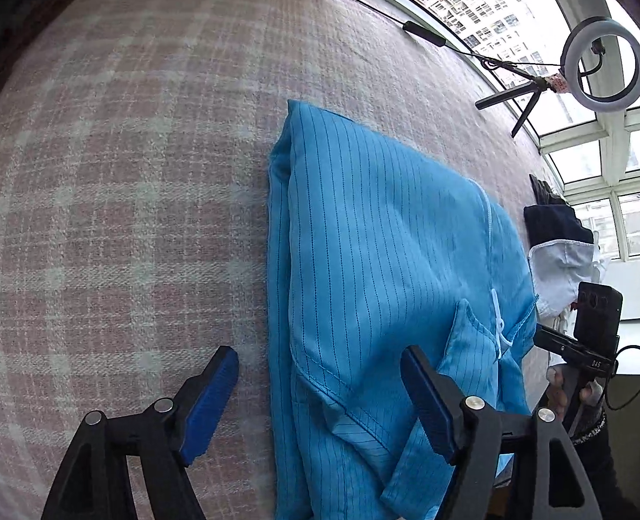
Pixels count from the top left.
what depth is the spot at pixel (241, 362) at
Around 4.9 in.

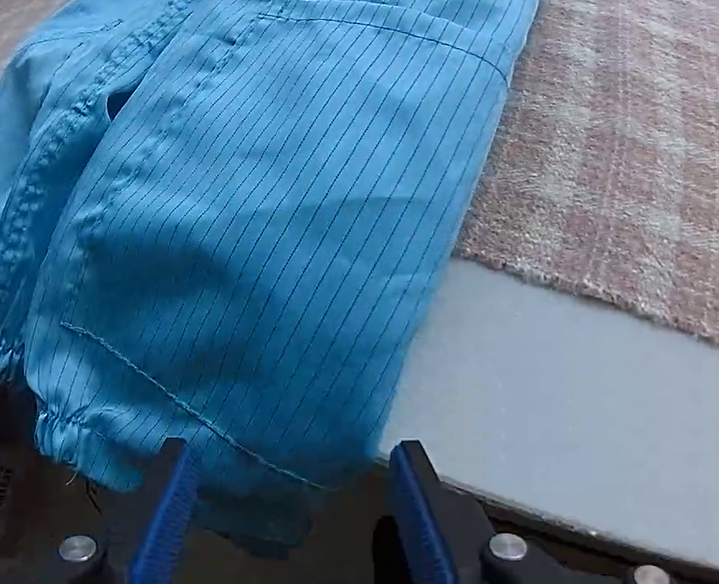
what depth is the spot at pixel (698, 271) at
Around 5.9 in.

